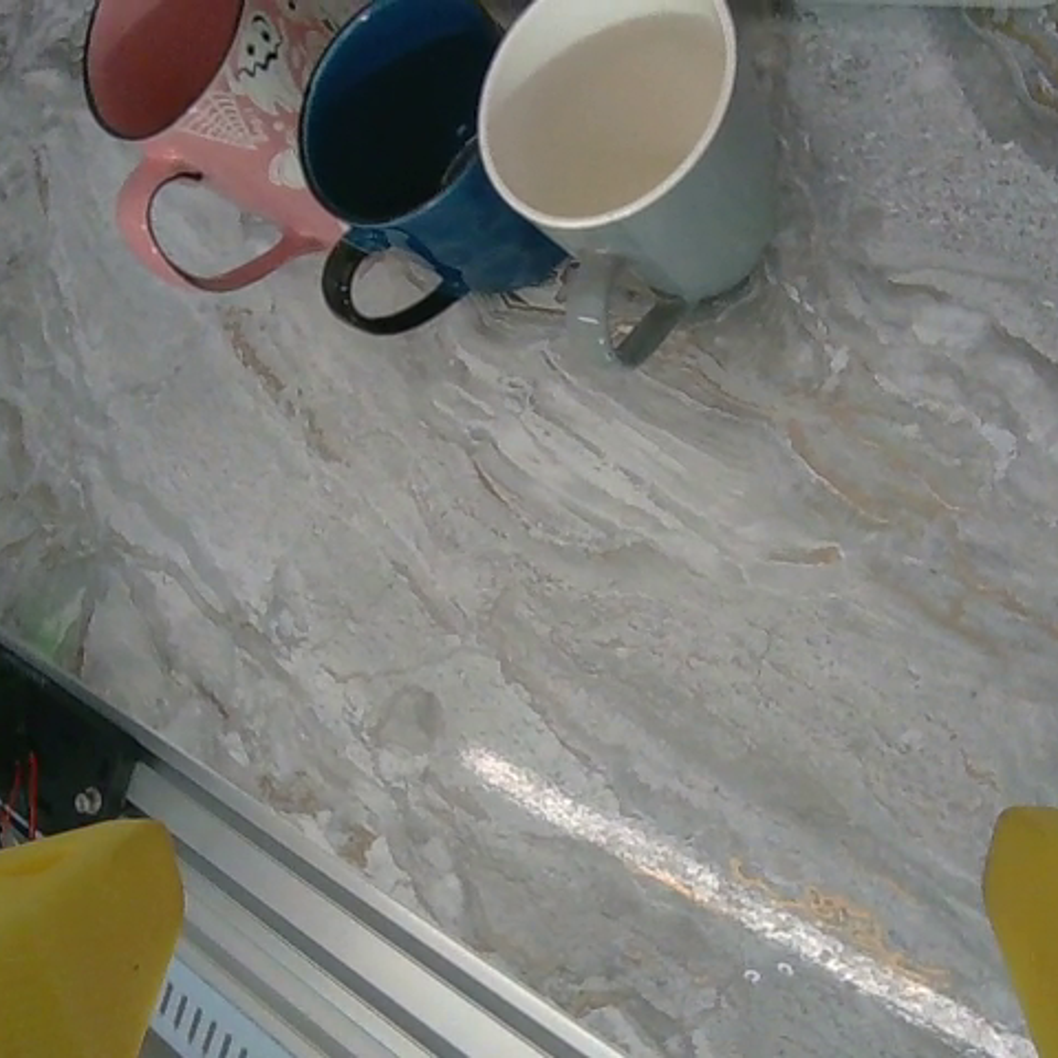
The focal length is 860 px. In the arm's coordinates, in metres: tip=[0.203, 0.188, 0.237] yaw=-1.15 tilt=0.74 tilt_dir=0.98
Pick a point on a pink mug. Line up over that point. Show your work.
Pink mug: pixel (230, 98)
Where the gripper would land: (871, 728)
Gap right in the image ≈ -0.183 m
Gap up in the image ≈ 0.224 m
Image right, in the arm's axes = (cos(yaw), sin(yaw)) = (cos(-1.15), sin(-1.15)) = (0.408, -0.913)
Image up, in the arm's axes = (-sin(yaw), cos(yaw)) = (0.913, 0.408)
Move = gap right × image right + gap up × image up = -0.183 × (0.408, -0.913) + 0.224 × (0.913, 0.408) = (0.130, 0.258) m
Goal = tip + move = (0.203, 0.188) + (0.130, 0.258) = (0.333, 0.446) m
Length of the move = √(0.130² + 0.258²) = 0.289 m
Lined up to begin with (within 0.02 m)? 0.289 ≥ 0.02, so no
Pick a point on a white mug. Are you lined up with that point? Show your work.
White mug: pixel (627, 137)
Where the gripper would land: (871, 728)
Gap right in the image ≈ -0.052 m
Gap up in the image ≈ 0.194 m
Image right, in the arm's axes = (cos(yaw), sin(yaw)) = (cos(-1.15), sin(-1.15)) = (0.408, -0.913)
Image up, in the arm's axes = (-sin(yaw), cos(yaw)) = (0.913, 0.408)
Move = gap right × image right + gap up × image up = -0.052 × (0.408, -0.913) + 0.194 × (0.913, 0.408) = (0.156, 0.127) m
Goal = tip + move = (0.203, 0.188) + (0.156, 0.127) = (0.359, 0.315) m
Length of the move = √(0.156² + 0.127²) = 0.201 m
Lined up (within 0.02 m)? 0.201 ≥ 0.02, so no
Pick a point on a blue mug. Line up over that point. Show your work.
Blue mug: pixel (391, 164)
Where the gripper would land: (871, 728)
Gap right in the image ≈ -0.167 m
Gap up in the image ≈ 0.232 m
Image right, in the arm's axes = (cos(yaw), sin(yaw)) = (cos(-1.15), sin(-1.15)) = (0.408, -0.913)
Image up, in the arm's axes = (-sin(yaw), cos(yaw)) = (0.913, 0.408)
Move = gap right × image right + gap up × image up = -0.167 × (0.408, -0.913) + 0.232 × (0.913, 0.408) = (0.144, 0.247) m
Goal = tip + move = (0.203, 0.188) + (0.144, 0.247) = (0.347, 0.435) m
Length of the move = √(0.144² + 0.247²) = 0.286 m
Lined up to begin with (within 0.02 m)? 0.286 ≥ 0.02, so no
